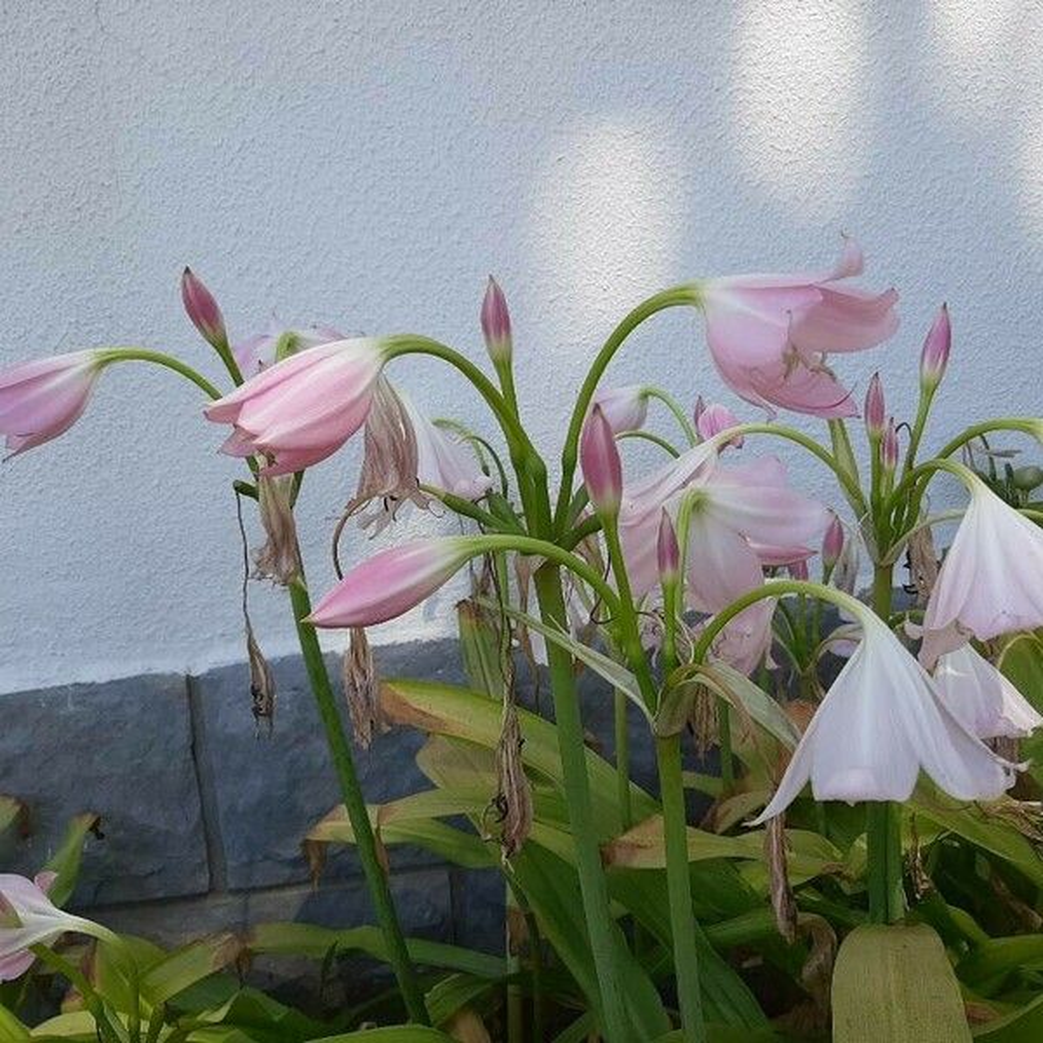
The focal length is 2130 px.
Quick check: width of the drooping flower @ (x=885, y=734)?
0.4 feet
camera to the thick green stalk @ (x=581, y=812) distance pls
4.3 feet
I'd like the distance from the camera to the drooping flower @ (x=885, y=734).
3.8 feet
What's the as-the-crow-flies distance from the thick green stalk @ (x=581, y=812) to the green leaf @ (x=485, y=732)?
0.9 feet
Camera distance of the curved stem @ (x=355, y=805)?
5.0 feet
